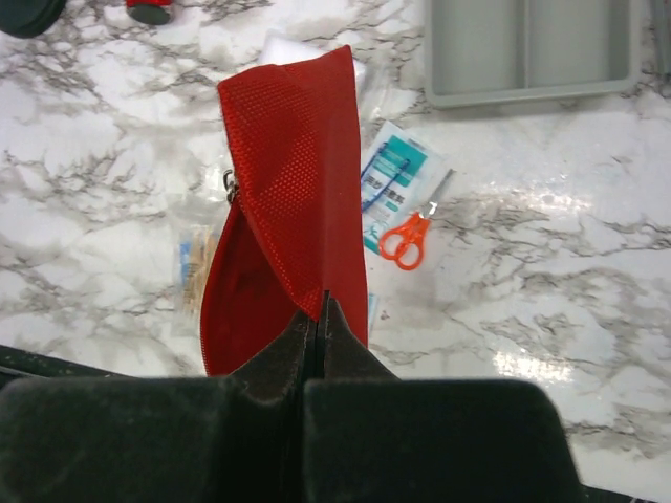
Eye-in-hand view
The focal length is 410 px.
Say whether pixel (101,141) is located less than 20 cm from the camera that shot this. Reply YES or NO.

NO

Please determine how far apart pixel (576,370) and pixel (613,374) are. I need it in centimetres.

2.7 cm

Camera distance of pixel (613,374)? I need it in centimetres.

31.6 cm

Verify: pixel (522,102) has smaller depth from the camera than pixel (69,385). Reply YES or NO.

NO

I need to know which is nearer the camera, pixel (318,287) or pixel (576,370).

pixel (318,287)

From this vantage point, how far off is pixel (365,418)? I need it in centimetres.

3.2 cm

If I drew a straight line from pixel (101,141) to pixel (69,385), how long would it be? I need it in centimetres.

46.7 cm

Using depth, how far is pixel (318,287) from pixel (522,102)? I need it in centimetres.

29.1 cm

